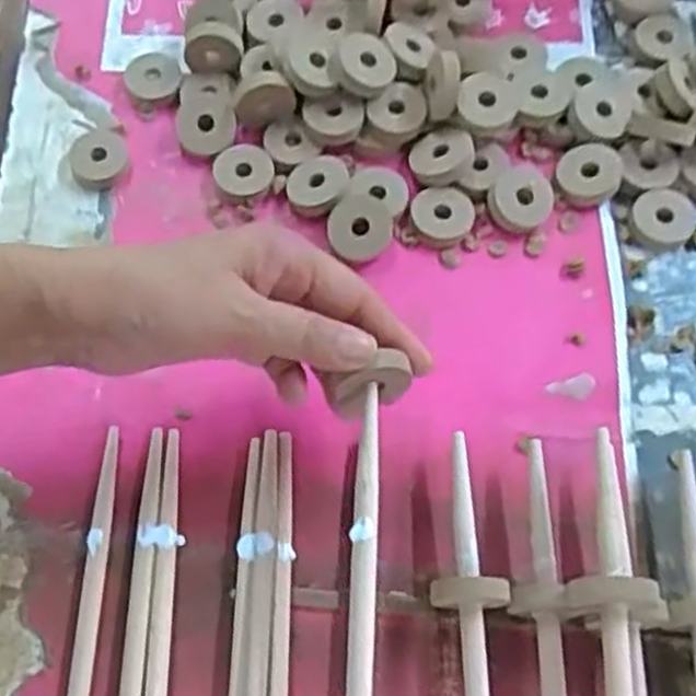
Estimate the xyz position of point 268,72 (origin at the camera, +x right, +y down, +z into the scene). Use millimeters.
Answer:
(-48, -149, 498)

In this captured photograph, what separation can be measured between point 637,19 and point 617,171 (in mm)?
116

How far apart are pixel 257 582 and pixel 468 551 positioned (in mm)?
101

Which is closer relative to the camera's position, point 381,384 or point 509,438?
point 381,384

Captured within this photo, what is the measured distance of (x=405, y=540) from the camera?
0.413m

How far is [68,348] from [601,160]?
324mm

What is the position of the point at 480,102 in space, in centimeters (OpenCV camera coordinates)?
(6.9, -13.1, 51.1)

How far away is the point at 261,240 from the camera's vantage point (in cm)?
36.5

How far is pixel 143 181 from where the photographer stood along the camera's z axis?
1.667 ft

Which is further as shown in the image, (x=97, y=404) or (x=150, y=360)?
(x=97, y=404)

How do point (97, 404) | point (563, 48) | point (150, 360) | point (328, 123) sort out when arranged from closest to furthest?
point (150, 360)
point (97, 404)
point (328, 123)
point (563, 48)

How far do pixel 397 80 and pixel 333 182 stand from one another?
7.4 centimetres

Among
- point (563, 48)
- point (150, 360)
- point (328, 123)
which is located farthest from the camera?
point (563, 48)

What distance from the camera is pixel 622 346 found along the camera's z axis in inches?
18.84

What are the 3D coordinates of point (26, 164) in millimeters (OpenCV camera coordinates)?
(-193, -107, 502)

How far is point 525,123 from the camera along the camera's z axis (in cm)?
52.5

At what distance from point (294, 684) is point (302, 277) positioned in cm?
18.8

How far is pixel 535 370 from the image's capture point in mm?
465

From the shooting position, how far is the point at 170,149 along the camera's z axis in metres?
0.511

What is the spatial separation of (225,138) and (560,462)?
26.2 centimetres

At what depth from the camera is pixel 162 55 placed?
53.5 cm

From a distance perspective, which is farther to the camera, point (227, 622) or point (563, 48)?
point (563, 48)

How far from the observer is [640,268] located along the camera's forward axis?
501mm
